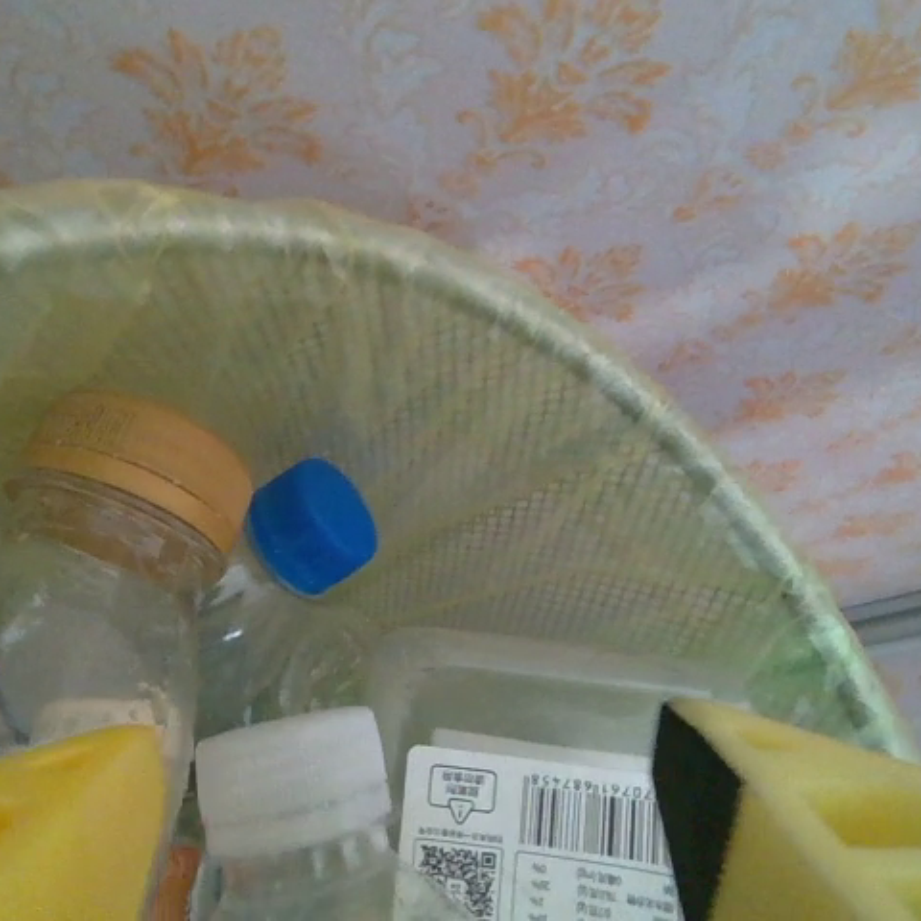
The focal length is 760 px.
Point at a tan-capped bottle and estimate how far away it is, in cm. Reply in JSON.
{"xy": [133, 472], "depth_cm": 13.0}
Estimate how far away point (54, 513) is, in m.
0.124
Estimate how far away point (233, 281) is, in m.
0.122
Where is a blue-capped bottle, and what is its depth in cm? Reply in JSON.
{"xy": [311, 526], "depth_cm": 18.3}
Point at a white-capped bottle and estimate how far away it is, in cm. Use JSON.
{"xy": [294, 791], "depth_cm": 11.4}
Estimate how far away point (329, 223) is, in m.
0.127
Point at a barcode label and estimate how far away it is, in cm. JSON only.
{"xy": [559, 816], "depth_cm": 15.6}
